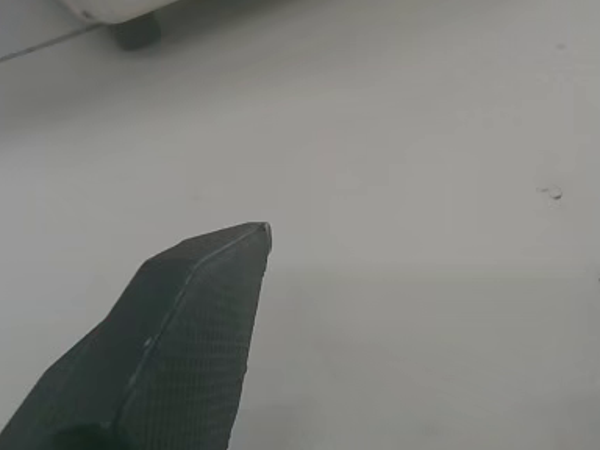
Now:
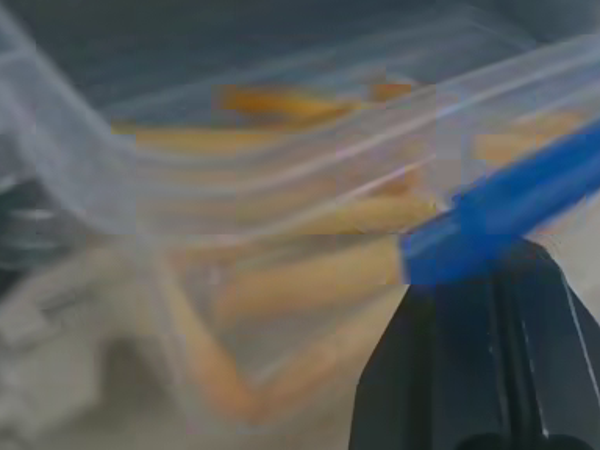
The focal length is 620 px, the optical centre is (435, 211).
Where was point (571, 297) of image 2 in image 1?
on the gripper
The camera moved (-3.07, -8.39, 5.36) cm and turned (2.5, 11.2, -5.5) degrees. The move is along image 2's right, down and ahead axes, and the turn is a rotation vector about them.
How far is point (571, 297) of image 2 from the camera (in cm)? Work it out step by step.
Match in image 1: it moves with the camera, so can't triangulate
Depth by eye ≈ 7.2 cm
